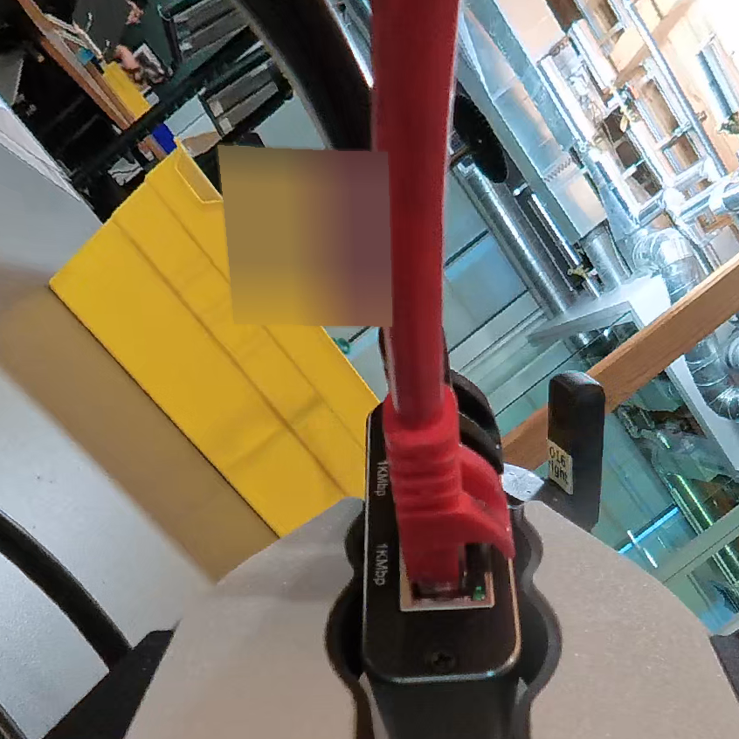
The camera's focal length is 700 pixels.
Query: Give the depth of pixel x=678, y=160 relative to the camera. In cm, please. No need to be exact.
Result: Depth: 468 centimetres.
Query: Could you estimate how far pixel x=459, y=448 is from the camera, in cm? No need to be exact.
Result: Looks like 9 centimetres.
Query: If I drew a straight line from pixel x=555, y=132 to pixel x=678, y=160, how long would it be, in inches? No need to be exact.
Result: Estimated: 35 inches.
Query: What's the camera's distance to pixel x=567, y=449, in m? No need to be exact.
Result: 0.47 metres from the camera.
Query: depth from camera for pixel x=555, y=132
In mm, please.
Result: I'd say 5199 millimetres.
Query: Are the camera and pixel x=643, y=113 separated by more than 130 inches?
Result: Yep
